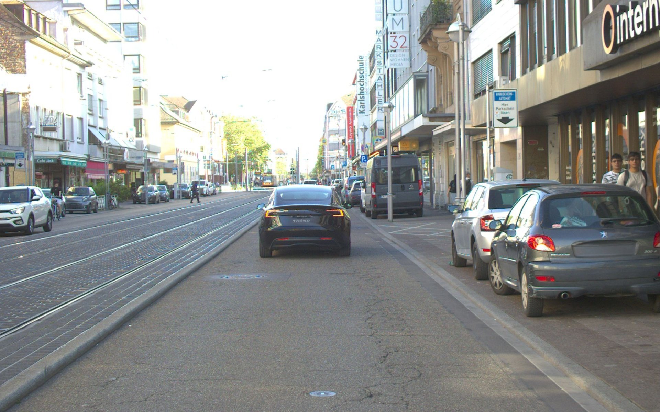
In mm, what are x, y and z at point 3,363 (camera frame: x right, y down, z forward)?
(-2650, 1314, 9614)

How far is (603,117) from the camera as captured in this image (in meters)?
27.0

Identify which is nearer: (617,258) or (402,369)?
(402,369)

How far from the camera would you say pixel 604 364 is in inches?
384

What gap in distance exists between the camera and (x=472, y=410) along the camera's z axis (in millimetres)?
8025

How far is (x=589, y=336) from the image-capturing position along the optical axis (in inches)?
448

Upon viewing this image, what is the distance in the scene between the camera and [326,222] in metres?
22.6

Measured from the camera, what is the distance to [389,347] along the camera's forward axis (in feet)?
36.2

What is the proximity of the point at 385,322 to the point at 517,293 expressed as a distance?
2841 millimetres

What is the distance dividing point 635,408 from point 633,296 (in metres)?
4.61

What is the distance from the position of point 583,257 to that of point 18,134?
55885 mm

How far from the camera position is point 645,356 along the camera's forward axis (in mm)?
10041

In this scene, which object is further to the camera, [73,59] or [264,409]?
[73,59]

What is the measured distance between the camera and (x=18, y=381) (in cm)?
862

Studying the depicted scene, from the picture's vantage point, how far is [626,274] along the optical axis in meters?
12.3

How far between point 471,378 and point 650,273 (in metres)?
3.82

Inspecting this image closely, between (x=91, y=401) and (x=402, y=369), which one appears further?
(x=402, y=369)

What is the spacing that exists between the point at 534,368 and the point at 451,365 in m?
0.69

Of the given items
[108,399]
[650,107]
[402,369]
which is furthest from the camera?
[650,107]

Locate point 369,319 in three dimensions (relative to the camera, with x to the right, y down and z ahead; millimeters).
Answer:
(465, 1314, 13196)

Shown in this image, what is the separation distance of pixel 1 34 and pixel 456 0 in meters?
30.4

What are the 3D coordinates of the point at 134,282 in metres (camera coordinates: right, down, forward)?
(-2.83, 1.17, 17.26)

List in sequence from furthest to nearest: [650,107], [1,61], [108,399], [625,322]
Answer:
[1,61] → [650,107] → [625,322] → [108,399]
